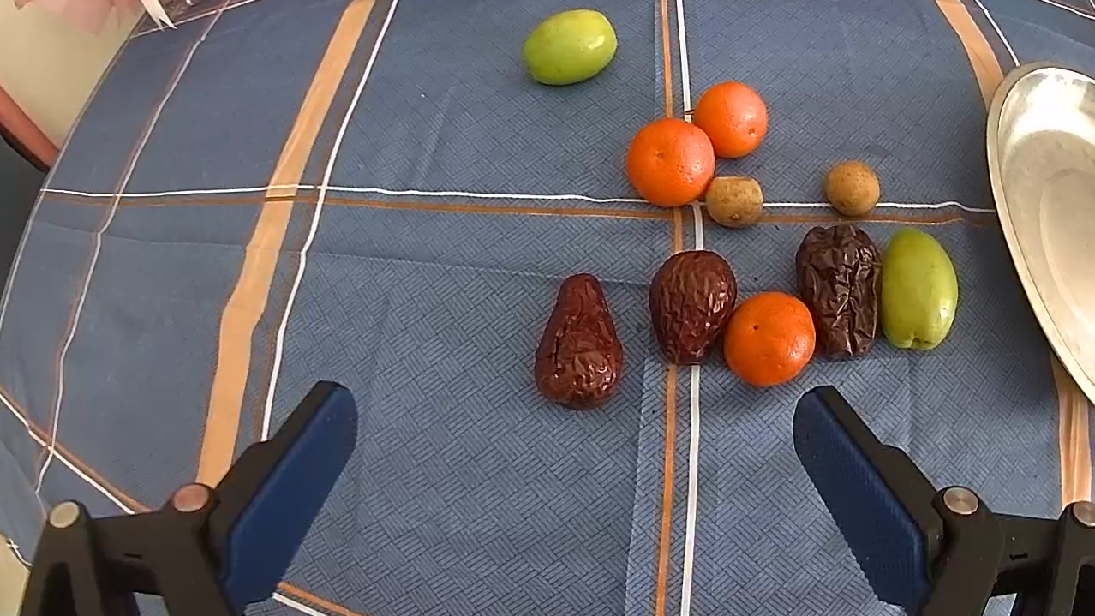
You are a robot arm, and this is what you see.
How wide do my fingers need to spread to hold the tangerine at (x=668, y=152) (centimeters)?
About 3.8 centimeters
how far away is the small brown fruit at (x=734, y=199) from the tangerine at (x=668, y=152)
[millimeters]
About 35 millimeters
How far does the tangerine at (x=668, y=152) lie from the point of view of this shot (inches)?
About 8.7 inches
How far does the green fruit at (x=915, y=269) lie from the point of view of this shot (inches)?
About 7.2 inches
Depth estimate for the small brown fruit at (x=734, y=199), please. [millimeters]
About 220 millimeters
